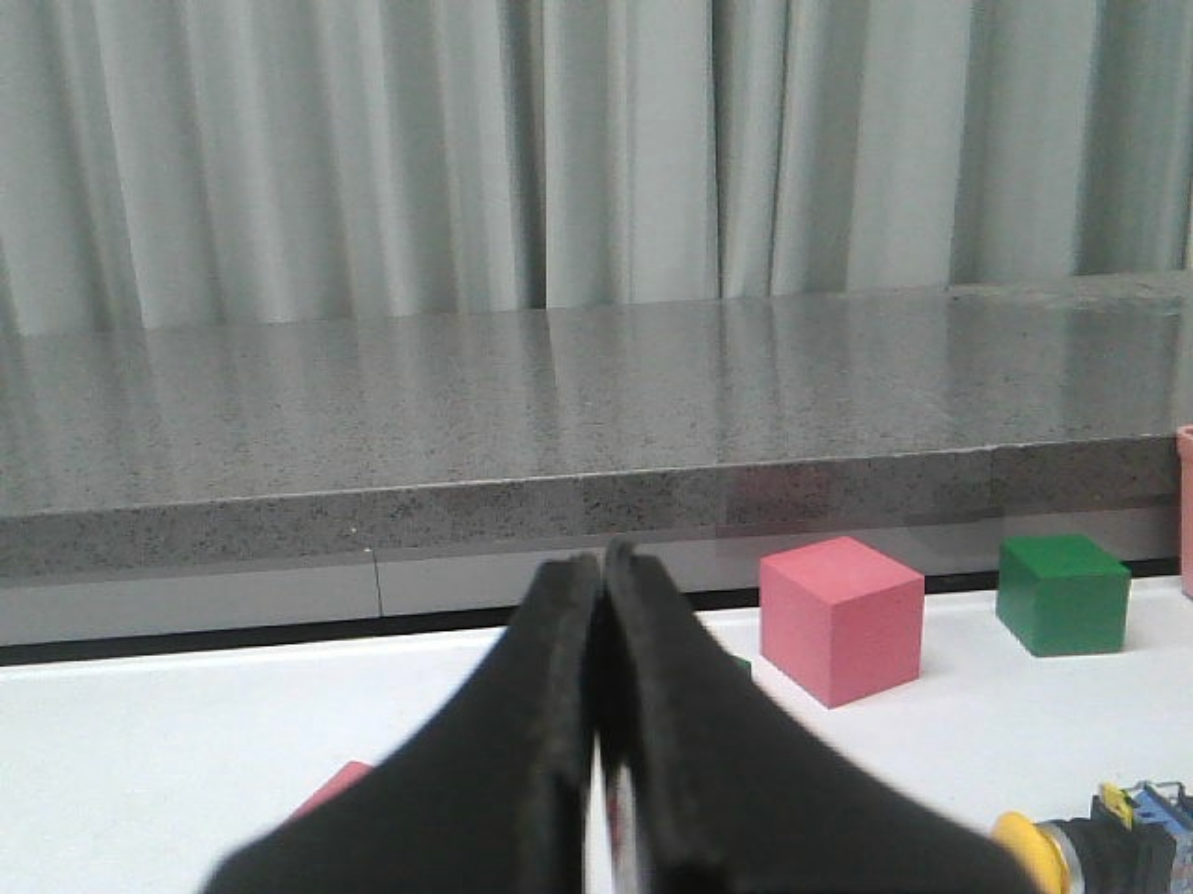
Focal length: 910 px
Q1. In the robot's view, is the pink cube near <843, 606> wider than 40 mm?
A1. yes

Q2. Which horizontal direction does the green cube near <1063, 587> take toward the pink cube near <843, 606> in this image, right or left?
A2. left

